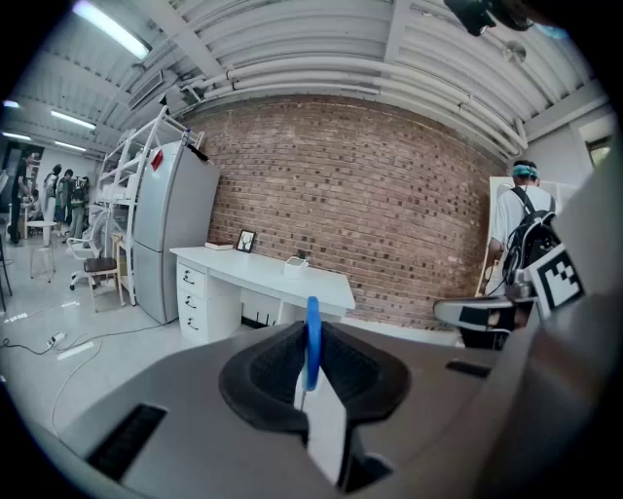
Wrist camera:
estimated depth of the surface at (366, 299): 1.230 meters
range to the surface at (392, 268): 1.186 meters
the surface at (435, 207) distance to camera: 1.101 meters
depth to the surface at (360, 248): 1.213 meters
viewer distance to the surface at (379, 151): 1.139 meters
